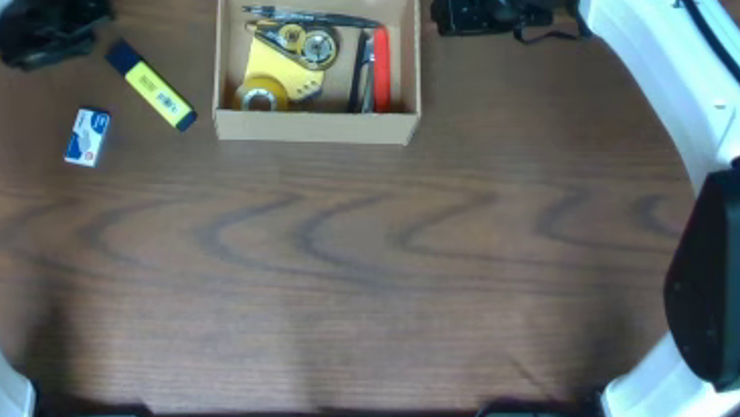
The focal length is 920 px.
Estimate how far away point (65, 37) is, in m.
0.769
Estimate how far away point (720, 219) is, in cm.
44.4
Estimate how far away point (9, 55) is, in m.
0.773
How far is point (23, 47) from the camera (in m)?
0.773
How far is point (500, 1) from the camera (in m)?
0.729
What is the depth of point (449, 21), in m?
0.746
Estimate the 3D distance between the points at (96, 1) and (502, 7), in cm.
33.3
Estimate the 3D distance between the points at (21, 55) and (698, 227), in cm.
53.6
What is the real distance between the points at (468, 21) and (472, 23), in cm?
0.4
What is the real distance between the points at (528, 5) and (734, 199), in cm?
29.8
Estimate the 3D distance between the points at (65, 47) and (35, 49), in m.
0.025
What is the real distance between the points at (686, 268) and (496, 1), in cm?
29.9
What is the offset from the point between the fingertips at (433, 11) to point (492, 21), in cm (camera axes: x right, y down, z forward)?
3.3, 1.7, -9.6
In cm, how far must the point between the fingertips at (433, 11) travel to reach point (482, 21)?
10.4
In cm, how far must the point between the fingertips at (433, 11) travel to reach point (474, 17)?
10.5
